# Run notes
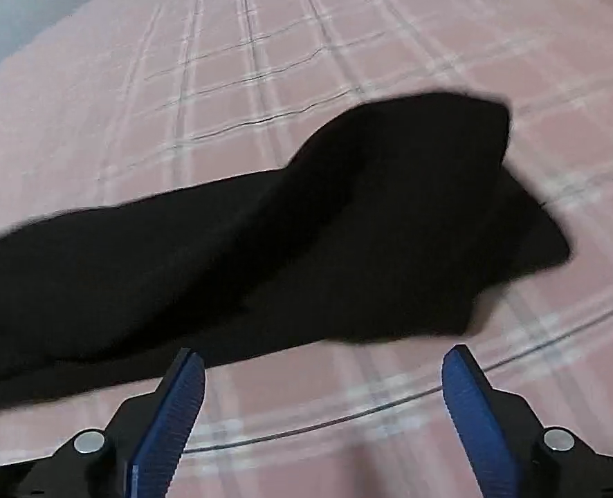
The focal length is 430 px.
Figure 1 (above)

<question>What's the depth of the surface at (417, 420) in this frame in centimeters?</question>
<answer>16.3 centimeters</answer>
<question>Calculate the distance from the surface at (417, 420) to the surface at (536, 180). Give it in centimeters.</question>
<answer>15.1 centimeters</answer>
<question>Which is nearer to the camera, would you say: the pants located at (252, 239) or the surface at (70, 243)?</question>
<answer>the pants located at (252, 239)</answer>
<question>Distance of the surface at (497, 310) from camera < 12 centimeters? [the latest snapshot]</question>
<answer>nope</answer>
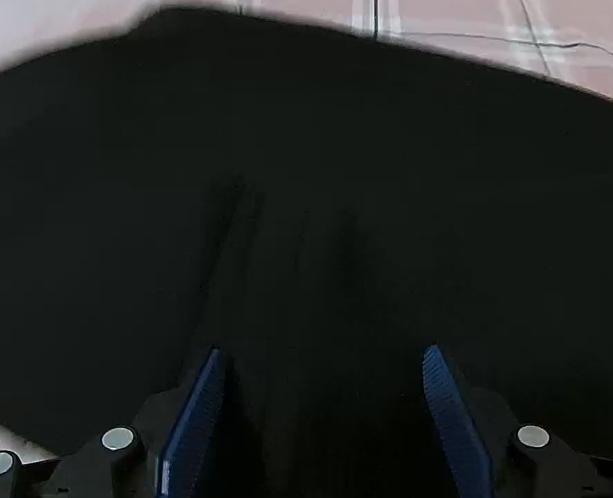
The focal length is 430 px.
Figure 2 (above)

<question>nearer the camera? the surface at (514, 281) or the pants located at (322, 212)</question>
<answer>the surface at (514, 281)</answer>
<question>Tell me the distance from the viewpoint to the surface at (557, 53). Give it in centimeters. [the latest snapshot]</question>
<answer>15.7 centimeters</answer>
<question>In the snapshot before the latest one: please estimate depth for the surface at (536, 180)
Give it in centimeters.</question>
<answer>21.8 centimeters</answer>
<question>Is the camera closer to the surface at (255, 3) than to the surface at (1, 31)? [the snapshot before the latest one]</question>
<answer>yep</answer>
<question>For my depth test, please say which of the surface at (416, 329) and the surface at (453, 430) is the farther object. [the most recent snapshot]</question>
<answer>the surface at (416, 329)</answer>
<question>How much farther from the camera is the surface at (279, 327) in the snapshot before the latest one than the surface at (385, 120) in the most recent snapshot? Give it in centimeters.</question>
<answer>5.1 centimeters</answer>
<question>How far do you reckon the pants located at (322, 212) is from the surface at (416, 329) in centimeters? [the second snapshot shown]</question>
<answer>5.1 centimeters</answer>
